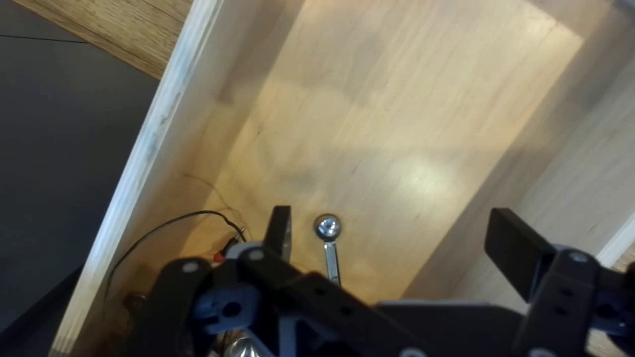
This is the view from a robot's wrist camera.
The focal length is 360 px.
Check which of pixel 55,229 and pixel 553,289 is farther from the camera.
A. pixel 553,289 B. pixel 55,229
B
In this picture, how far from the camera is the small shiny metal spoon at 327,227?
A. 301 mm B. 556 mm C. 163 mm
A
Between pixel 149,116 and pixel 312,202, which is nearer the lens?
A. pixel 312,202 B. pixel 149,116
B
Where along the depth axis is pixel 259,122, counting from the camera?
A. 76 mm B. 117 mm C. 280 mm D. 181 mm
C
